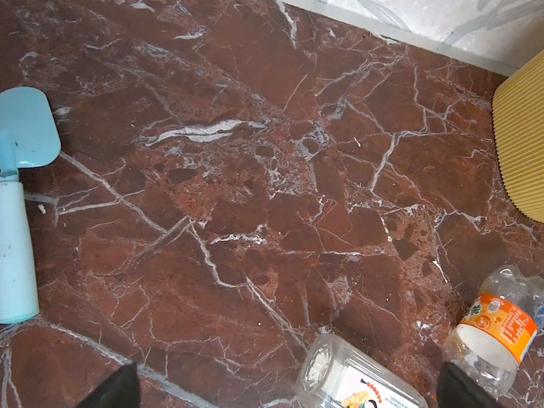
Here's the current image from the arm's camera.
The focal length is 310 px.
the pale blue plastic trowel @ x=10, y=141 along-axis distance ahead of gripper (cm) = 19.3
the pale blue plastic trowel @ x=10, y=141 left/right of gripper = left
